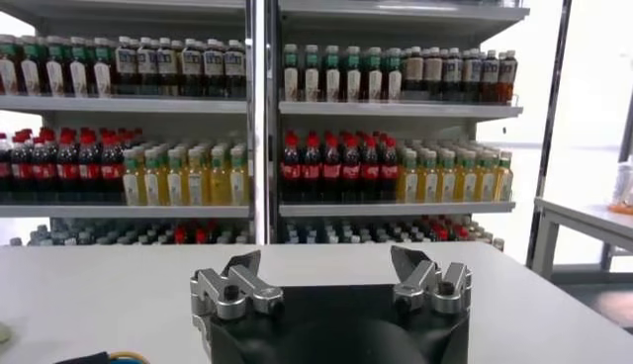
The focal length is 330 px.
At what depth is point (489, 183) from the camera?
1224 mm

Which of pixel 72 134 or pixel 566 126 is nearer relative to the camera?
pixel 72 134

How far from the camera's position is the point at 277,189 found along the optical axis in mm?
1133

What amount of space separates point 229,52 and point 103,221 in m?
0.901

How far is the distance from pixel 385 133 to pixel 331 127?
24.8 cm

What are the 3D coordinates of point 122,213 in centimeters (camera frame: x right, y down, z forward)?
(-67.8, 9.2, 111.5)

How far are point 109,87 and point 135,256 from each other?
2.587 ft

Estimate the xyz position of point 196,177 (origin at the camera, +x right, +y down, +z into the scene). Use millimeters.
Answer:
(-430, -30, 1136)

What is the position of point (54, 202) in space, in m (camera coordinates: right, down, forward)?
(-0.914, 0.056, 1.118)

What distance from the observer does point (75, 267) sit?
0.529 m

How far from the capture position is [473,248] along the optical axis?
645mm

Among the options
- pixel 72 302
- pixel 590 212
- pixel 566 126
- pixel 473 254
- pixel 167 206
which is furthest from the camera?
pixel 566 126

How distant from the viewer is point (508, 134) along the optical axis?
5.682ft

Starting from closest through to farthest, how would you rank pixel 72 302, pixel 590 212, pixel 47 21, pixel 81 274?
1. pixel 72 302
2. pixel 81 274
3. pixel 590 212
4. pixel 47 21

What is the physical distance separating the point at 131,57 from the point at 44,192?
0.550m

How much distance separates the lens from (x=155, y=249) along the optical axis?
1.979 feet

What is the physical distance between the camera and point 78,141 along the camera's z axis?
1154 mm

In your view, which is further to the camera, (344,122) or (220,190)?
(344,122)

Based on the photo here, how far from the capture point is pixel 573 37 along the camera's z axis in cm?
175.0

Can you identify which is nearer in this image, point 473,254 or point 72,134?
point 473,254

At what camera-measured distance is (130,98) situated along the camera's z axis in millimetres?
1085

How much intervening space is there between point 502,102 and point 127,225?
1.570 m

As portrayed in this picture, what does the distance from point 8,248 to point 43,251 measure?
0.071m
